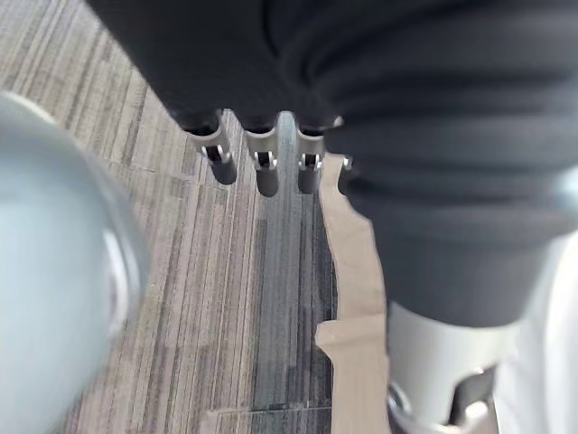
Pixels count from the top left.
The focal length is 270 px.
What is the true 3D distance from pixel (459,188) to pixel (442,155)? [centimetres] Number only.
0.6

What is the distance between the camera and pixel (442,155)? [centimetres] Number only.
4.4

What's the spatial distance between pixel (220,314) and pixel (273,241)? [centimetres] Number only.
19.7

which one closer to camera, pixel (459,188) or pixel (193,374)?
pixel (459,188)

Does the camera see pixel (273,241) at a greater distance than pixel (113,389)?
yes

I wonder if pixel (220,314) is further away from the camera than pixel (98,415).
yes

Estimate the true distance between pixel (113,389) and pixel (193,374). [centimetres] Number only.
12.4

